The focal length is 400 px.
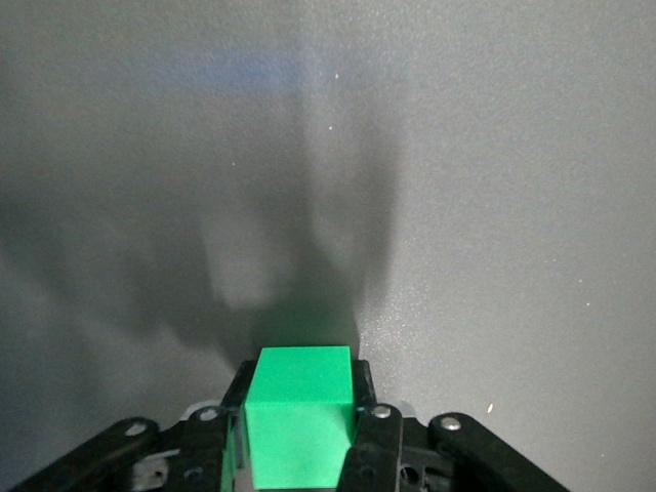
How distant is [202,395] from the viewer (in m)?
0.17

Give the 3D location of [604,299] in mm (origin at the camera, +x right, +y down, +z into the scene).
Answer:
(114, 21, 164)

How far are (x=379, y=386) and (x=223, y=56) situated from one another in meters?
0.14

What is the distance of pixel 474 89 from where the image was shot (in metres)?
0.13

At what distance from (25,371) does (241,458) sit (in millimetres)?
96

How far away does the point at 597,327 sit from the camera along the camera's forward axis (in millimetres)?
169

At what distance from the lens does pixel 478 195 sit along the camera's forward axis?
144mm

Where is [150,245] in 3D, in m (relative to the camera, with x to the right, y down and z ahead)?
(-0.064, -0.002, 0.141)

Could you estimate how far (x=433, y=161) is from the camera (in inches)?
5.46

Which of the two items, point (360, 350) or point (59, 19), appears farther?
point (360, 350)

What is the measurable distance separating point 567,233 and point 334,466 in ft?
0.40

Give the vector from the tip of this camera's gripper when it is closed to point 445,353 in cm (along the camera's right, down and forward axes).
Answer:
(5.8, -1.9, 0.3)

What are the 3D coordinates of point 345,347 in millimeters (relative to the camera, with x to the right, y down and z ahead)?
(6, 38, 157)

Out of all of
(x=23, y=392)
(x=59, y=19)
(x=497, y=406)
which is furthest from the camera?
(x=497, y=406)

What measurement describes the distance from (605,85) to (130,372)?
0.672 feet

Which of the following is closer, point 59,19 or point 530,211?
point 59,19

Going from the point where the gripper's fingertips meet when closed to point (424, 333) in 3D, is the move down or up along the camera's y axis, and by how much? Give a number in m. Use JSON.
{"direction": "up", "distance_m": 0.028}

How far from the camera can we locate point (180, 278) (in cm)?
14.6

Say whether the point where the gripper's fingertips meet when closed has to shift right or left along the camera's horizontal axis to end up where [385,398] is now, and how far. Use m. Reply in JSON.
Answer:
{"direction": "right", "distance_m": 0.034}

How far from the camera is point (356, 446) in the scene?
0.313 ft

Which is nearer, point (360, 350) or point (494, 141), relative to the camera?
point (494, 141)

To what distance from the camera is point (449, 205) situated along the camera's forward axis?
145mm

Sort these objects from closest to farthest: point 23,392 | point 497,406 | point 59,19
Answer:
point 59,19, point 23,392, point 497,406

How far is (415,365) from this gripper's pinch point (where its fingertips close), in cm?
4.8

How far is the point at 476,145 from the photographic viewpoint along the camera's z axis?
0.14 metres

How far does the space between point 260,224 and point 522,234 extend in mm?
99
